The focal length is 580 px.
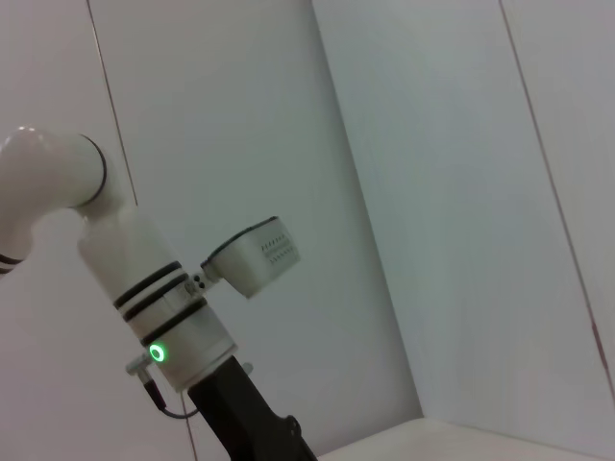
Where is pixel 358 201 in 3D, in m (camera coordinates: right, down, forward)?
(0.082, -0.057, 1.066)

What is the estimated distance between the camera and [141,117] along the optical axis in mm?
950

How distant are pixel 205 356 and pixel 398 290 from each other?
1.803 feet

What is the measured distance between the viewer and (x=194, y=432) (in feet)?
3.011

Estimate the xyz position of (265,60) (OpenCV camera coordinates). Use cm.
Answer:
(-8.6, -30.5, 103.3)

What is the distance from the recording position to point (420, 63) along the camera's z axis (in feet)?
2.722

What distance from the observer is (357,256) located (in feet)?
3.439

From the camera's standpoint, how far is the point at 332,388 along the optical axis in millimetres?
993

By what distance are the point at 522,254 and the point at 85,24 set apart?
2.440ft

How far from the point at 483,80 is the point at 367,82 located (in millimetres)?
278

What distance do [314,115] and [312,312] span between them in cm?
35.5

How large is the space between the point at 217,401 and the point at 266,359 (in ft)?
1.588

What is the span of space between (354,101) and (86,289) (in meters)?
0.538

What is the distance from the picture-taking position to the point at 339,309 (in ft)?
3.348

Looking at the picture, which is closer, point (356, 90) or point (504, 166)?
point (504, 166)

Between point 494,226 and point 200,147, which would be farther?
point 200,147

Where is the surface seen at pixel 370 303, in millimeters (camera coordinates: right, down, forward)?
(101, 127, 1040)

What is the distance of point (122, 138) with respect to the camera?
3.073 feet

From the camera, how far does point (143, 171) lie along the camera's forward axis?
3.093 feet

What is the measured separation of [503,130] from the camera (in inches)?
27.71
